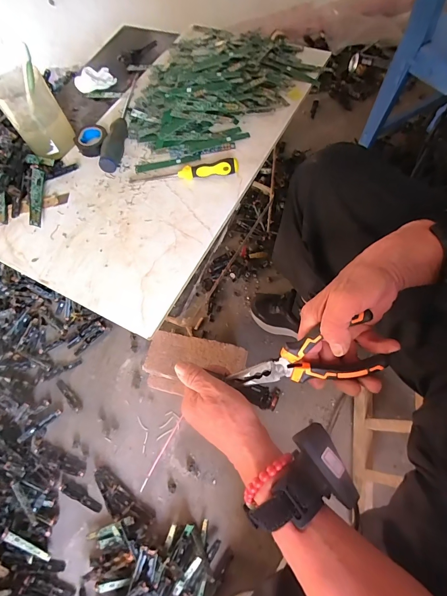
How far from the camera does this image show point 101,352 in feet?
2.656

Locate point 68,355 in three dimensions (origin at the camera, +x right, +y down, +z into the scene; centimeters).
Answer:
(-39.9, 14.7, 80.7)

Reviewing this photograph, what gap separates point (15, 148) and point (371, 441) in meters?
0.839

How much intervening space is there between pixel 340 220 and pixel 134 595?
2.391 ft

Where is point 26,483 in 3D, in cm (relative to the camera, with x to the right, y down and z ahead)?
(-42.1, 39.7, 67.2)

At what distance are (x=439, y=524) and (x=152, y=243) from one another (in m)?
0.437

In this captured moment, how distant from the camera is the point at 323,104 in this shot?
3.322 feet

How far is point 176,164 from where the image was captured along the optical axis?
479mm

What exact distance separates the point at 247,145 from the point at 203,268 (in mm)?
214

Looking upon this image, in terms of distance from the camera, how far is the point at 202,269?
1.366 feet

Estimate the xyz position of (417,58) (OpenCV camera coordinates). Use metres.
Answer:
(0.343, -0.423, 0.556)

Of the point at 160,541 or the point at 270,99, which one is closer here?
the point at 270,99

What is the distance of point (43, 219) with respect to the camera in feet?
1.458

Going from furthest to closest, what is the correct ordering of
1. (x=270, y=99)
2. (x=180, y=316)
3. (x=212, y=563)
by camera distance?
(x=212, y=563)
(x=270, y=99)
(x=180, y=316)

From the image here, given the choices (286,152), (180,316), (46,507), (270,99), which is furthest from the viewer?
(286,152)

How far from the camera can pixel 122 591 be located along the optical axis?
0.593 m

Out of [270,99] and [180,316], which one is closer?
[180,316]

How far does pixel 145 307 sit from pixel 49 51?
3.937ft

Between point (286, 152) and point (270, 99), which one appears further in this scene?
point (286, 152)

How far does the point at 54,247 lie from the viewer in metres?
0.427

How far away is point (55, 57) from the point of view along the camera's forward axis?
108.3 cm

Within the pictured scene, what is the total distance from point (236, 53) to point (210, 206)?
0.273 meters

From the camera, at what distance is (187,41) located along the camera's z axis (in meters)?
0.591
